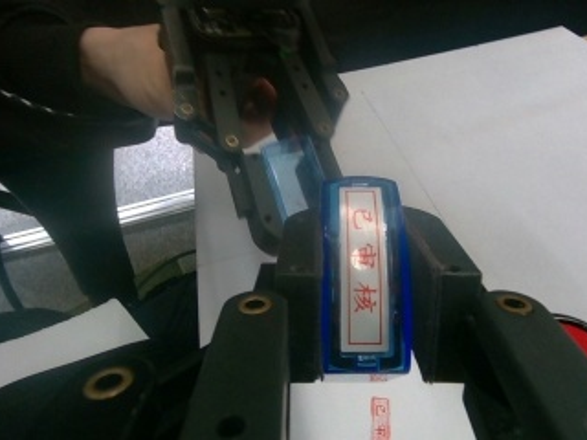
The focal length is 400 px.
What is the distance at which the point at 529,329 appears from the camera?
6.1 cm

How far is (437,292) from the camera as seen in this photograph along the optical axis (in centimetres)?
7.3

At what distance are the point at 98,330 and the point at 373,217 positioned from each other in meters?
0.29

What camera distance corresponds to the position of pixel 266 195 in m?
0.17

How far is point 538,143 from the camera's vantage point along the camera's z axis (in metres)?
0.36

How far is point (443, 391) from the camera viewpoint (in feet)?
0.75

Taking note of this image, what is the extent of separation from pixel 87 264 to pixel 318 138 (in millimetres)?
387

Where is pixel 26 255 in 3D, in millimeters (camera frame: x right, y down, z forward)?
(-918, 124, 1444)

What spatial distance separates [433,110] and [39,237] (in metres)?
1.49

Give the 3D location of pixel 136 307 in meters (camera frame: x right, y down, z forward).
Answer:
(-0.165, 0.093, 0.437)

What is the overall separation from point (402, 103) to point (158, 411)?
428mm

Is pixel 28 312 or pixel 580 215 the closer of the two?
pixel 580 215

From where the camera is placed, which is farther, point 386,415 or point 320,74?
point 386,415

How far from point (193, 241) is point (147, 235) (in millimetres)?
173

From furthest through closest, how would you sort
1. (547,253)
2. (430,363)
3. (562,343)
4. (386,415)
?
(547,253), (386,415), (430,363), (562,343)

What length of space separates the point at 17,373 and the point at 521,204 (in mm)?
390

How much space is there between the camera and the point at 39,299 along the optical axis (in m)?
1.30

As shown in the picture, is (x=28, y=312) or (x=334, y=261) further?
(x=28, y=312)

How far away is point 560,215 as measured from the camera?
0.30 m

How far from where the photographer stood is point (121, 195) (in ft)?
5.06

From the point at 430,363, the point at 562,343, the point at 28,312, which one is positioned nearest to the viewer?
the point at 562,343

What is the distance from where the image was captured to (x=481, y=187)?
13.04 inches

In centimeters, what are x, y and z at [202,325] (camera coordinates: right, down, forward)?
(-6.3, 7.4, 28.4)
